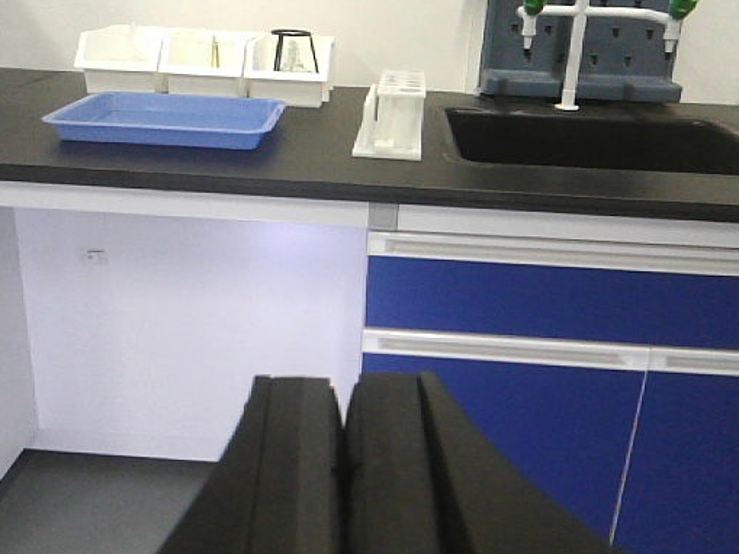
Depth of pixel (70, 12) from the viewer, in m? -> 1.545 m
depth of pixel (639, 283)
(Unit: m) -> 0.966 m
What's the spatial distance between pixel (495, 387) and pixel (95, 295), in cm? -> 80.8 cm
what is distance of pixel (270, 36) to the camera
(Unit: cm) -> 141.4 cm
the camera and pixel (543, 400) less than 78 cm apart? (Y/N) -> N
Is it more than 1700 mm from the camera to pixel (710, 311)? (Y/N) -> N
